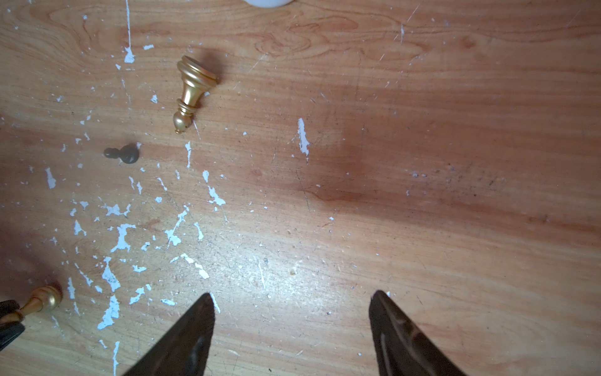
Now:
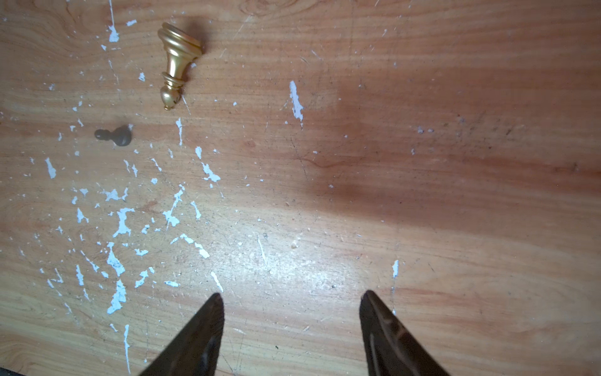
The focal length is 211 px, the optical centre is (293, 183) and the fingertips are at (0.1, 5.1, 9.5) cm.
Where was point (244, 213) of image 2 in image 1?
[247, 237]
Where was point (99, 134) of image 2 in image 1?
[108, 153]
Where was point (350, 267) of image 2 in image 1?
[345, 296]
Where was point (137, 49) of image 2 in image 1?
[152, 72]
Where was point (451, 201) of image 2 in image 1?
[439, 240]
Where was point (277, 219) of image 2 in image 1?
[278, 245]
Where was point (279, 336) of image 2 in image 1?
[273, 359]
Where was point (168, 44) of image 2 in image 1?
[185, 76]
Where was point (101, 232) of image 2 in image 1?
[99, 246]
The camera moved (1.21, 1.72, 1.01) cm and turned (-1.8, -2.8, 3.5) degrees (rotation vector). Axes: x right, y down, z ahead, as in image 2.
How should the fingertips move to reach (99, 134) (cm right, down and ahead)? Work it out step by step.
In image 1: (108, 153)
Lens distortion: small
Corrected for the turn = (108, 153) rotated by (1.8, 2.8, -3.5) degrees = (123, 158)
Parallax in x = 123 - 99 = 24 px
Pixels from centre = 123 - 293 = -170 px
Depth = (focal length * move right - pixels from centre * move ahead) / parallax = (211 * 1.21 - (-170) * 1.01) / 24 = (255.31 - (-171.7)) / 24 = 427.01 / 24 = 17.8 cm
Right of the camera ≈ -16.4 cm
Down from the camera ≈ -3.8 cm
Offset = (right, down, depth) - fingertips = (-16.4, -3.8, 17.8) - (0.1, 5.1, 9.5) = (-16.5, -8.9, 8.3) cm
Between the fingers? no
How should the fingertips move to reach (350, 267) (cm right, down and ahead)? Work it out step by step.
In image 1: (345, 296)
Lens distortion: small, but non-square pixels can throw off triangulation
Estimated depth ≈ 16.5 cm
Right of the camera ≈ 4.4 cm
Down from the camera ≈ 6.1 cm
Offset = (right, down, depth) - fingertips = (4.4, 6.1, 16.5) - (0.1, 5.1, 9.5) = (4.3, 1.0, 7.0) cm
Between the fingers? no
